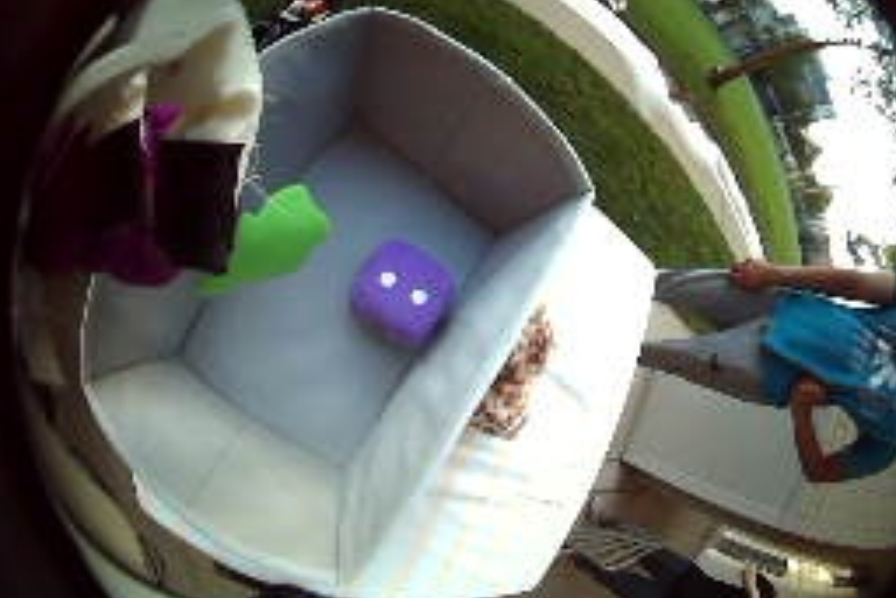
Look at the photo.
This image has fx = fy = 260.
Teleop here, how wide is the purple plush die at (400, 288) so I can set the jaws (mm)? I'd estimate 75 millimeters.
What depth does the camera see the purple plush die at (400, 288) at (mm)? Maybe 195 millimeters.
